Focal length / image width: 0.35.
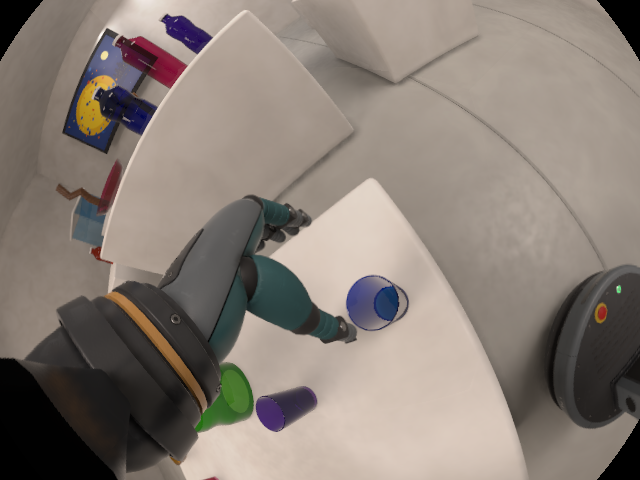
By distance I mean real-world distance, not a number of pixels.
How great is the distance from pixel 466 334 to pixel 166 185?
115.6 centimetres

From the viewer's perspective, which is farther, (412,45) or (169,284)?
(412,45)

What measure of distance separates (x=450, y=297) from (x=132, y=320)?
0.35m

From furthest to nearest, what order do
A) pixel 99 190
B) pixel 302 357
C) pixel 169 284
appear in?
pixel 99 190 → pixel 302 357 → pixel 169 284

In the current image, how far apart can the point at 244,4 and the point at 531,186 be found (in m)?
4.71

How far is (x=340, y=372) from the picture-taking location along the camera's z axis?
0.34m

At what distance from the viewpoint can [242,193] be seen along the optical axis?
107.3 centimetres

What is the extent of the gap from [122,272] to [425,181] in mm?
2215

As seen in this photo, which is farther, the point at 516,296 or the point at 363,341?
the point at 516,296

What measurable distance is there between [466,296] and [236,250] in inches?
28.63

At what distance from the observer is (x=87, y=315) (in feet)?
0.11

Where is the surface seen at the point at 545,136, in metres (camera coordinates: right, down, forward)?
(0.913, -0.419, 0.482)

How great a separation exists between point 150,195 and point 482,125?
152.1cm

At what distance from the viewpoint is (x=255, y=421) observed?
0.40 m

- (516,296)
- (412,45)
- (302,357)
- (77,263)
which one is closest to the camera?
(302,357)

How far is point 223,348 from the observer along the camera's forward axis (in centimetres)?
7.1

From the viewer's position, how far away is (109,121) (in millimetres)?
2331

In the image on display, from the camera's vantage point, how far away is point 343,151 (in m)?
1.03

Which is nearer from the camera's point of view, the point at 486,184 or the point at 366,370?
the point at 366,370

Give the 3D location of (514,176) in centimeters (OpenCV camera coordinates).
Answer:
(70.8, -23.1, 56.0)

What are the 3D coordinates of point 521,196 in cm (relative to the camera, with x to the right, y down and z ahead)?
(70.6, -15.2, 53.5)

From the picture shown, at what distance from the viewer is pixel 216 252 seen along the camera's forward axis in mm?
86

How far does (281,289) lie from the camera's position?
100mm
